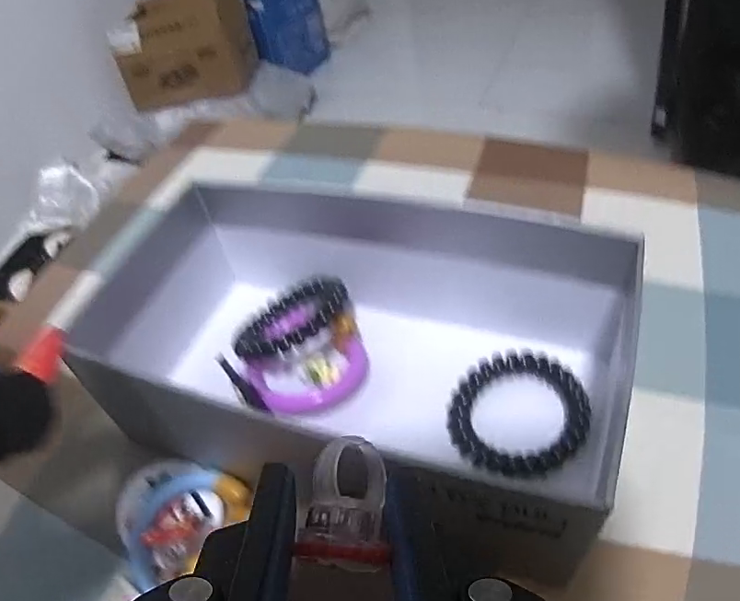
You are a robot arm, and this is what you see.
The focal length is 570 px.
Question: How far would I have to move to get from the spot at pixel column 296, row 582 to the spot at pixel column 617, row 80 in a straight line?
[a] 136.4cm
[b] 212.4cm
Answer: a

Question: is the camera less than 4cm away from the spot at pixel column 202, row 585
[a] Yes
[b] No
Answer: b

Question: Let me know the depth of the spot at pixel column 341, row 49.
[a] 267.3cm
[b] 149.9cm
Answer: b

